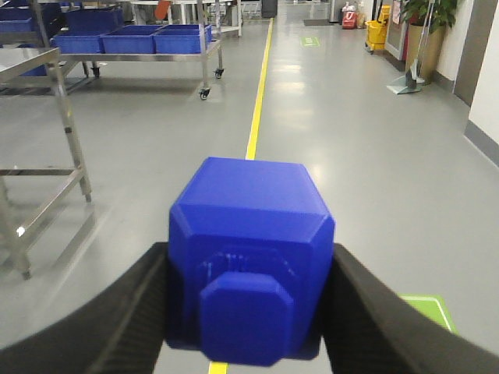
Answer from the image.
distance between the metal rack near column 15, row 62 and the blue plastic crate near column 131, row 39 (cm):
207.7
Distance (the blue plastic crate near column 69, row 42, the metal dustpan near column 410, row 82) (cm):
308.5
